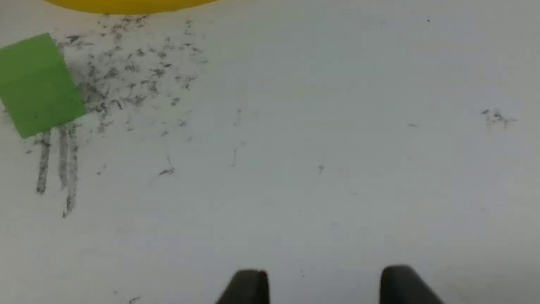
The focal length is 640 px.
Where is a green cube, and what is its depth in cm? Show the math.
Pixel: (35, 85)
Edges: (14, 43), (55, 127)
Size in pixels = √((55 − 14)² + (127 − 43)²) = 93 px
Physical size ≈ 4.6 cm
Depth = focal length × physical size / size in pixels = 640 × 4.6 / 93 = 31.7 cm
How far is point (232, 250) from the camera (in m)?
0.266
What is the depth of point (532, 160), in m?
0.287
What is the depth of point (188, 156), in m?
0.308
